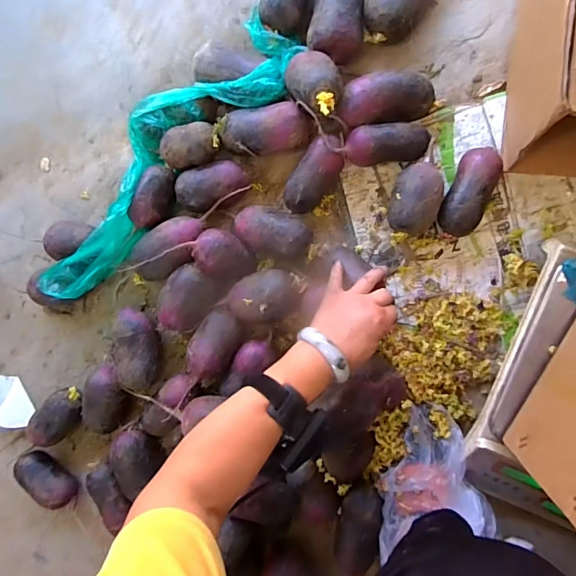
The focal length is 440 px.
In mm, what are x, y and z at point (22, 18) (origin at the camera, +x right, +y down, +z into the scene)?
(-417, -423, 675)

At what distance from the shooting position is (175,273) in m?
0.597

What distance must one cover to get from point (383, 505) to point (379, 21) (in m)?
0.618

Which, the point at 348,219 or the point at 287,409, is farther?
the point at 348,219

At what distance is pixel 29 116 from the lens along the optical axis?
0.687 m

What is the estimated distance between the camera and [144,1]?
642 mm

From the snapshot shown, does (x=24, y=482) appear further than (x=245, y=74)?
Yes

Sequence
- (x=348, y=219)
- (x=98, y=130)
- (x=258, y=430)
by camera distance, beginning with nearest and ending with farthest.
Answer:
(x=258, y=430) < (x=348, y=219) < (x=98, y=130)

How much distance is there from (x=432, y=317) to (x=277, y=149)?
30.5 centimetres

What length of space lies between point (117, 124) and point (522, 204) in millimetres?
592

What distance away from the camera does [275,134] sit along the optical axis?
1.854ft

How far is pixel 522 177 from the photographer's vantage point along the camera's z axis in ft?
1.827

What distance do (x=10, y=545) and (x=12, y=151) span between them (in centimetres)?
64.3

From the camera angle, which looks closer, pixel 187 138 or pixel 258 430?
pixel 258 430

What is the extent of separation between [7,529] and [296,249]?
2.182 ft

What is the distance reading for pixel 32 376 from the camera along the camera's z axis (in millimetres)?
709

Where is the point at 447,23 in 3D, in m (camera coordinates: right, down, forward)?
(0.216, -0.358, 0.577)

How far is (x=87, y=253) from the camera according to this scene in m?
0.601

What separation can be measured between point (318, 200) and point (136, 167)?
0.872ft

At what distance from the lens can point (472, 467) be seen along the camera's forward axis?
0.554 m

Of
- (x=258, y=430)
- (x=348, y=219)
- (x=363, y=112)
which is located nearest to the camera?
(x=258, y=430)

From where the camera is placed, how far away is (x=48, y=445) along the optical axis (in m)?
0.666

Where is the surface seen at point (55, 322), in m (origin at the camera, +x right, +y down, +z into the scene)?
(-0.366, 0.054, 0.692)
